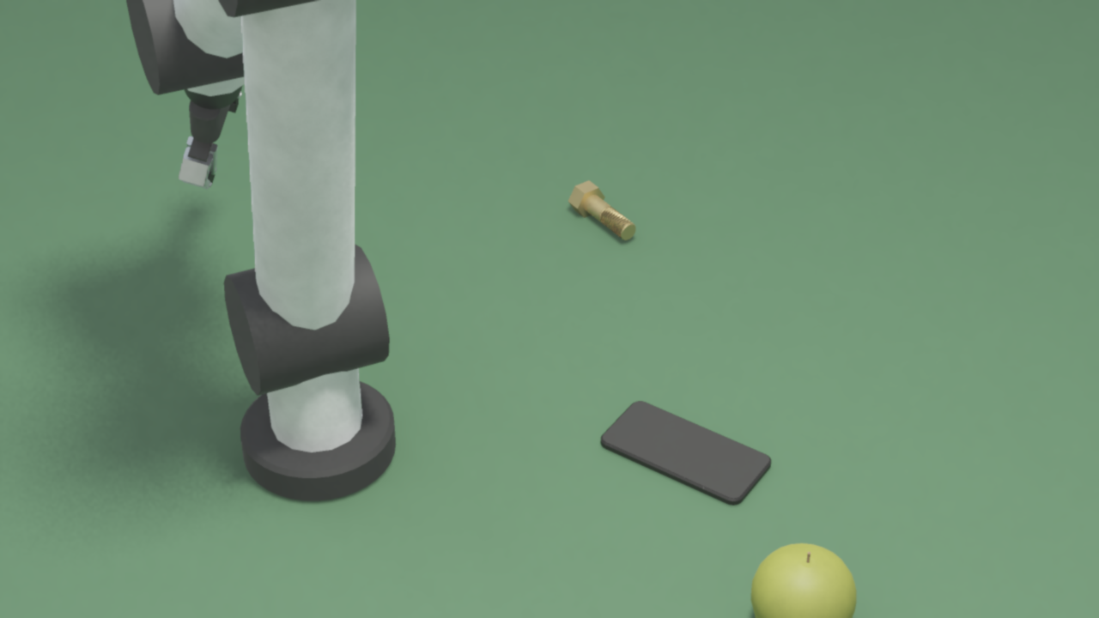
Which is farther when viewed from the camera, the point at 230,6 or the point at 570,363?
the point at 570,363

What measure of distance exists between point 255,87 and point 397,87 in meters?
0.818

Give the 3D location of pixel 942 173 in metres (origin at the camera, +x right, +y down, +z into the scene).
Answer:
(0.426, -0.147, 1.931)

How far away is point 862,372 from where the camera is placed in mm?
1671

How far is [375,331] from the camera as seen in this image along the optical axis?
1.465m

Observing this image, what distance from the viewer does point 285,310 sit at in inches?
56.16

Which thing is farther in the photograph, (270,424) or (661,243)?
(661,243)

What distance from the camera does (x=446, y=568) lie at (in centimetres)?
147.4

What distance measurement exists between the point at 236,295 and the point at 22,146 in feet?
2.095

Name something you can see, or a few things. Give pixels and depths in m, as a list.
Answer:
- phone [686,452]: 1.572 m

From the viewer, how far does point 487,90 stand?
2063 millimetres

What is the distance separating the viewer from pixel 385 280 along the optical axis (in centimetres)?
178.0

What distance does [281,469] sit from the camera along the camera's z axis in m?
1.518

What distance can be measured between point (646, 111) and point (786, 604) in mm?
807

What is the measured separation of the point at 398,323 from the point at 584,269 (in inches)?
7.89

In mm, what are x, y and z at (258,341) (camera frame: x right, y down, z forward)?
(-233, 26, 1428)

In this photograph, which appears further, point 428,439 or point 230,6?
point 428,439

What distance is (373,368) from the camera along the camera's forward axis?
1.674m
